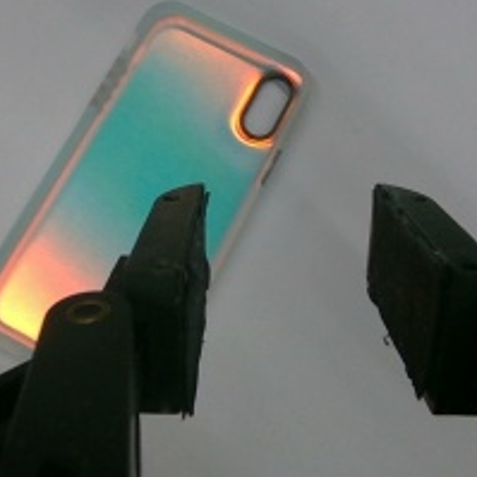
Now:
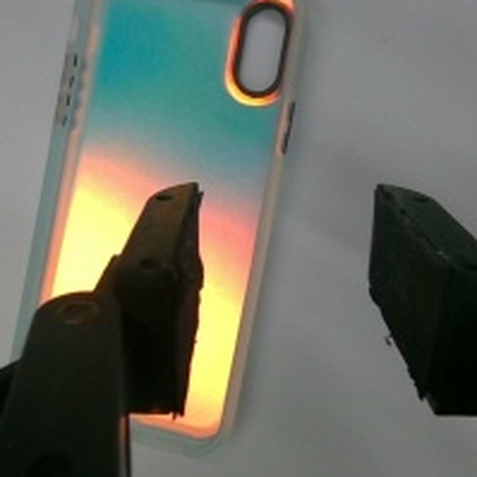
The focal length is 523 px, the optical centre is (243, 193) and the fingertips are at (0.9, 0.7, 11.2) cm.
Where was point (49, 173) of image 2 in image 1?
[65, 148]
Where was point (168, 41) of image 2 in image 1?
[197, 77]
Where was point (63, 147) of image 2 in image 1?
[86, 126]
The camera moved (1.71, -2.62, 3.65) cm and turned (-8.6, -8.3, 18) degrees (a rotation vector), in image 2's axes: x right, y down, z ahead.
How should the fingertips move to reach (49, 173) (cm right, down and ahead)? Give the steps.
In image 1: (65, 148)
Lens distortion: small
Without the rotation = (65, 148) rotated by (8.6, 8.3, -18) degrees = (126, 117)
Disparity in x = 126 − 49 = 77 px
Pixels from centre = 126 − 243 = -117 px
Depth = (focal length × move right − pixels from centre × move ahead) / disparity = (523 × 1.71 − (-117) × 3.65) / 77 = (894.33 − (-427.05)) / 77 = 1321.38 / 77 = 17.2 cm
Right of the camera = (x − centre x) × depth / focal length = (49 − 243) × 17.2 / 523 = -6.4 cm
Down from the camera = (y − centre y) × depth / focal length = (173 − 193) × 17.2 / 523 = -0.7 cm
From the fingertips = (right, down, depth) − fingertips = (-6.4, -0.7, 17.2) − (0.9, 0.7, 11.2) = (-7.3, -1.4, 6.0) cm
If I closed now, would that point be between the fingertips? no
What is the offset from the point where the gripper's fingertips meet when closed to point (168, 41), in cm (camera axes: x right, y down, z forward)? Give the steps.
In image 1: (197, 77)
Lens distortion: small
Without the rotation = (197, 77) rotated by (8.6, 8.3, -18) degrees = (224, 3)
Disparity in x = 224 − 168 = 56 px
Pixels from centre = 224 − 243 = -19 px
Depth = (focal length × move right − pixels from centre × move ahead) / disparity = (523 × 1.71 − (-19) × 3.65) / 56 = (894.33 − (-69.35)) / 56 = 963.68 / 56 = 17.2 cm
Right of the camera = (x − centre x) × depth / focal length = (168 − 243) × 17.2 / 523 = -2.5 cm
Down from the camera = (y − centre y) × depth / focal length = (41 − 193) × 17.2 / 523 = -5.0 cm
From the fingertips = (right, down, depth) − fingertips = (-2.5, -5.0, 17.2) − (0.9, 0.7, 11.2) = (-3.4, -5.7, 6.0) cm
If I closed now, would that point be between the fingertips? no
